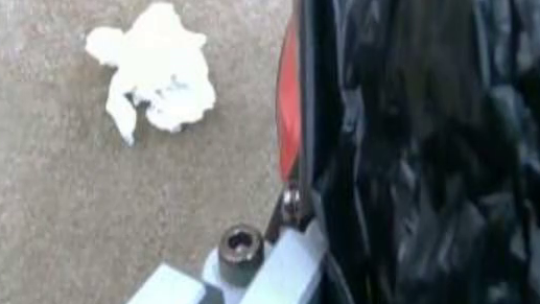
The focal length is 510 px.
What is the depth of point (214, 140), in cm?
40.0
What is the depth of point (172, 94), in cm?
38.1
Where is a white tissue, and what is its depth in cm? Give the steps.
Location: (154, 71)
Endpoints: (108, 85), (203, 54)
Span in the image = √((203 - 108)² + (85 - 54)²) = 100 px
Real span ≈ 7.0 cm
Distance from the camera = focal length · real span / span in the image = 510 · 7.0 / 100 = 35.7 cm
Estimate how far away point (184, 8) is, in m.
0.43
